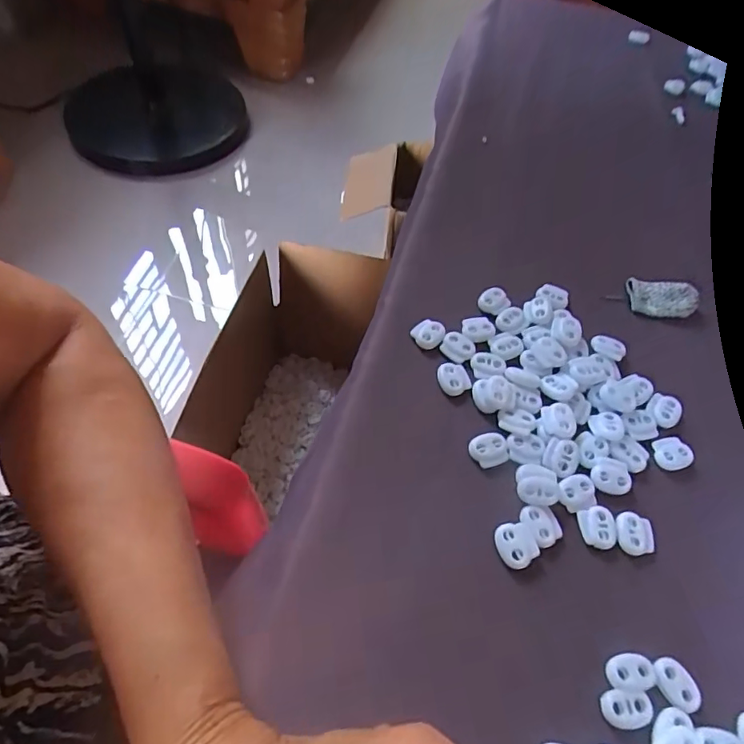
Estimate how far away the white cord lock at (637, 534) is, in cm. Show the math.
Edges: (634, 513), (634, 557)
Physical size ~ 2.3 cm
Size in pixels = 557 - 513 = 44 px
Focal length ~ 520 px
Depth = focal length * physical size / size in pixels = 520 * 2.3 / 44 = 27.2 cm
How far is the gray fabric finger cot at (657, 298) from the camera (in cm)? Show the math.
Edges: (627, 295), (699, 302)
Physical size ~ 5.2 cm
Size in pixels = sqrt((699 - 627)**2 + (302 - 295)**2) = 72 px
Depth = focal length * physical size / size in pixels = 520 * 5.2 / 72 = 37.6 cm
